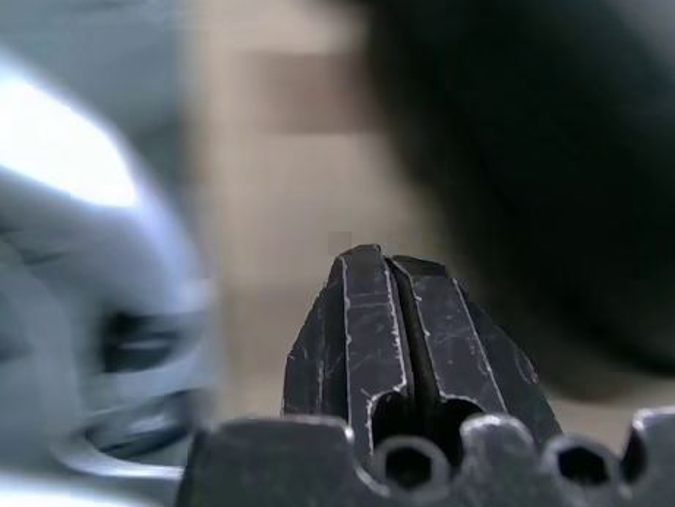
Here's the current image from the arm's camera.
What's the z-distance of the point at (79, 180) from the camera in m? A rough figure will do. Answer: About 0.37 m
Using depth, how far is the point at (549, 431) from the point at (529, 73) in m? A rough figure will do. Answer: About 0.12 m
Length of the straight line joining the point at (514, 393) and the point at (330, 380) in m? A rough figure will do. Answer: About 0.02 m
distance camera the point at (529, 73)
Use m. A rough figure will do. Answer: About 0.15 m
Estimate the distance that separates the point at (79, 180) and the point at (505, 355). Use m. A rough figure will do. Answer: About 0.35 m
Of the point at (514, 393) and the point at (27, 236), which has the smaller depth? Answer: The point at (514, 393)
Give the depth of the point at (549, 431) relative to the camera. Use m. A rough figure will do. Answer: About 0.06 m
